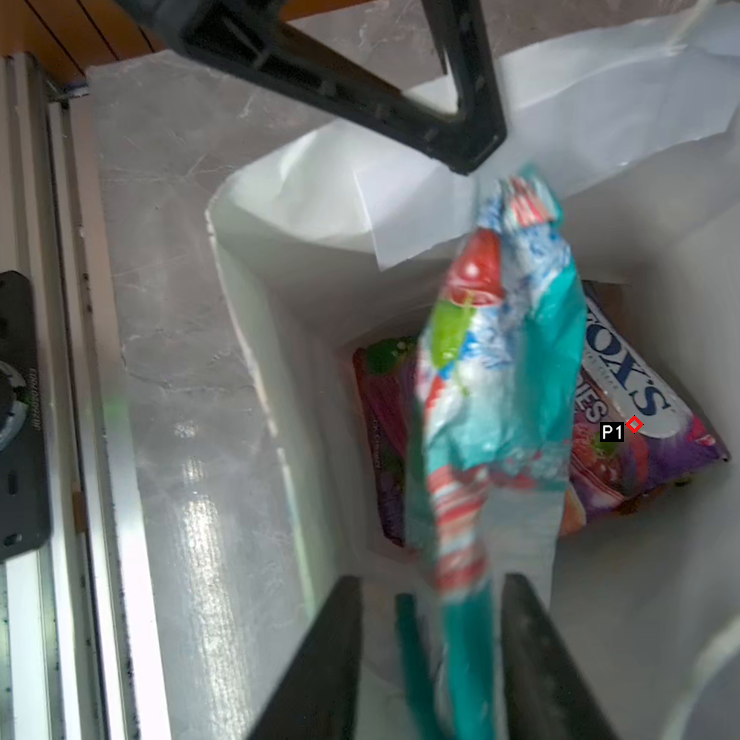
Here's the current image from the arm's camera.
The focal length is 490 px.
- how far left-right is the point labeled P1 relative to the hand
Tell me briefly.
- Maybe 107 millimetres to the right.
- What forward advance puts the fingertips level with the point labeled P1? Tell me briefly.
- Around 138 millimetres to go.
